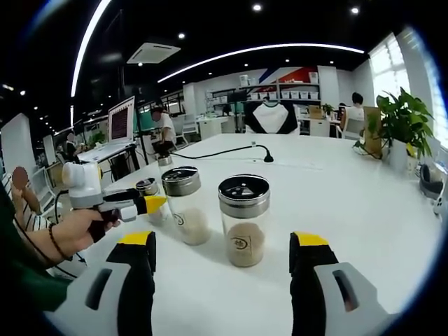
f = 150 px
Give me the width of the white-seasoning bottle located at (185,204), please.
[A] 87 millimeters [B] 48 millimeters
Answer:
B
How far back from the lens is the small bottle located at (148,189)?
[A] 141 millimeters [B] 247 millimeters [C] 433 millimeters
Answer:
B
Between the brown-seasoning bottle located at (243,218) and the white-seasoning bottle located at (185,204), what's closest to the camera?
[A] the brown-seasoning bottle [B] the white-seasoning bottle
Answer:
A
